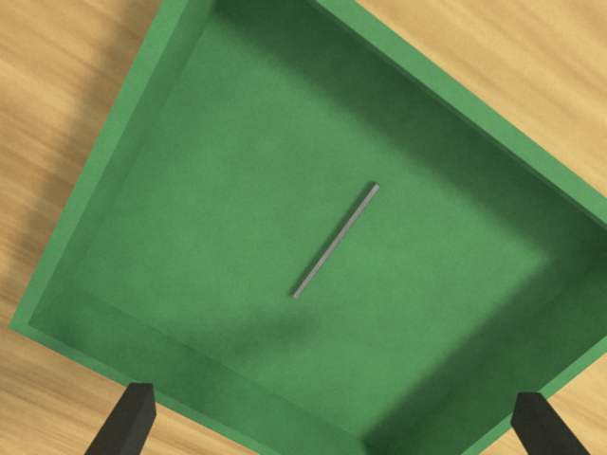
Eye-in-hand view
Tell me the distance from the viewpoint to the tray at pixel column 263, row 196.
[A] 92 mm [B] 152 mm
B
Along the viewing direction, how far away is the surface at column 224, row 357?
[A] 352 mm [B] 94 mm [C] 182 mm [D] 680 mm
C
Find the depth of the surface at column 63, row 22.
[A] 64 mm [B] 287 mm [C] 135 mm
C
Which is further off, the surface at column 84, row 216 or the surface at column 587, row 421?
[A] the surface at column 587, row 421 [B] the surface at column 84, row 216
A
How far off is the surface at column 115, row 353 from whoever took this picture?
[A] 157 mm [B] 89 mm
A
For this image, determine the depth of the surface at column 193, row 177.
[A] 151 mm [B] 293 mm
A
Kindly provide the distance between the surface at column 587, row 421 and the tray at pixel column 263, row 196.
[A] 322 mm [B] 100 mm [C] 55 mm [D] 179 mm
D
Under 100 mm from the camera, the surface at column 230, row 57?
[A] No [B] Yes
A
